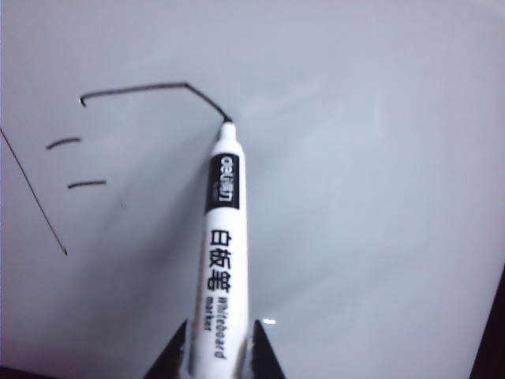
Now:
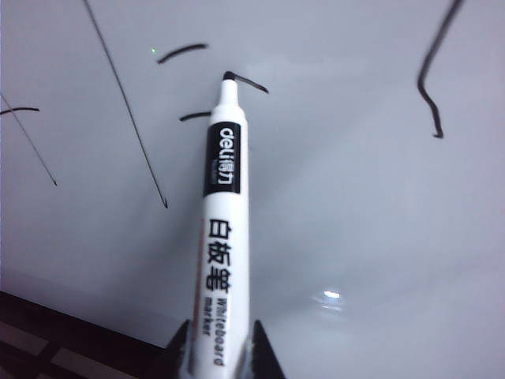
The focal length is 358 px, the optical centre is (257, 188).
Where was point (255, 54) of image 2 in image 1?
[116, 146]
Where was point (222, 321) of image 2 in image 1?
moved
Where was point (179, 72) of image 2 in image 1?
[63, 155]
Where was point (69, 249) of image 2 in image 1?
out of view
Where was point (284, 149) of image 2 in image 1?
[150, 209]
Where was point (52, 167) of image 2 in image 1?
out of view
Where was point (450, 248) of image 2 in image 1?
[275, 275]
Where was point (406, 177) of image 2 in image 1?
hidden
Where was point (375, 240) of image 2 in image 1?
hidden
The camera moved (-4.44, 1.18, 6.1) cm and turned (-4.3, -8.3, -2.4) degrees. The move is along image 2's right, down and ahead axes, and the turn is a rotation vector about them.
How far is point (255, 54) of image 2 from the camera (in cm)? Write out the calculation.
Same point in image 1: (116, 146)
Lens distortion: small
With the camera's turn undone = (116, 146) rotated by (4.3, 8.3, 2.4) degrees = (174, 116)
Disparity in x = 174 − 255 = -81 px
Pixels from centre = 174 − 257 = -83 px
Depth = (focal length × move right − pixels from centre × move ahead) ÷ disparity = (358 × (-4.44) − (-83) × 6.1) ÷ (-81) = (-1589.52 − (-506.3)) ÷ (-81) = -1083.22 ÷ (-81) = 13.4 cm
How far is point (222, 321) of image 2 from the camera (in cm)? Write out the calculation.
Same point in image 1: it moved, so can't triangulate
Depth by eye ≈ 8.9 cm
